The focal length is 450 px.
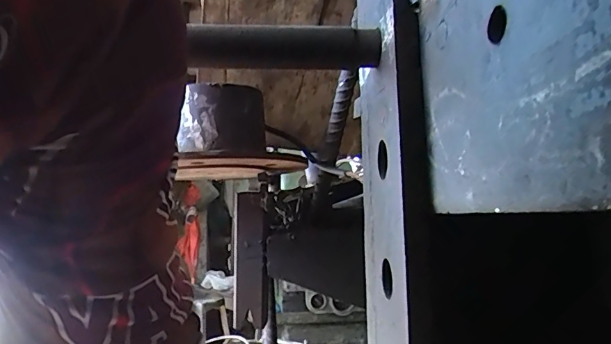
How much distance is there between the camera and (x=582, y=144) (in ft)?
0.510

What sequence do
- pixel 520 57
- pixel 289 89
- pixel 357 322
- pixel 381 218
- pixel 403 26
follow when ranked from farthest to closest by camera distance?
1. pixel 357 322
2. pixel 289 89
3. pixel 381 218
4. pixel 403 26
5. pixel 520 57

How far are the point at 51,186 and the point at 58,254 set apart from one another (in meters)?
0.033

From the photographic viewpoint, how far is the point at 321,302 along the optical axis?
6.611 ft

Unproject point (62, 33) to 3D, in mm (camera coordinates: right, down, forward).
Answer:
(-96, -54, 178)

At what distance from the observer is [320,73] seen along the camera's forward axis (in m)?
0.618

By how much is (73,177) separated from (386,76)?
0.744ft

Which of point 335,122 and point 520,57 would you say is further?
point 335,122

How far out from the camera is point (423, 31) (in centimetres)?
31.1

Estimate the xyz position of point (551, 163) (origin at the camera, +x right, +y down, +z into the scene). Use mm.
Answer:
(96, -3, 175)

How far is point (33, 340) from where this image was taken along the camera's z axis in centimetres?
23.4

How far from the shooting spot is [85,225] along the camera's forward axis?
0.216m

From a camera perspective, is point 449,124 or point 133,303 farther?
point 449,124

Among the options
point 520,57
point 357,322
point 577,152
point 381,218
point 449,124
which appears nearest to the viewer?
point 577,152

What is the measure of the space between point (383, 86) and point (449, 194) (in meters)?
0.114

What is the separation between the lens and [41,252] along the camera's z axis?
21.5cm

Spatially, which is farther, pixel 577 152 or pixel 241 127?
pixel 241 127

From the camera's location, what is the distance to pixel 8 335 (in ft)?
0.795

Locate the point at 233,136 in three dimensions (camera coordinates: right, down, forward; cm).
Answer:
(-7.9, -3.9, 49.5)

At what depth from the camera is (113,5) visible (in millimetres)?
188

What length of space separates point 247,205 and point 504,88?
39.1cm

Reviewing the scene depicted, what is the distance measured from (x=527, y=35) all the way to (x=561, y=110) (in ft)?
0.133

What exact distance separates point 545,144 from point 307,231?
1.434 feet
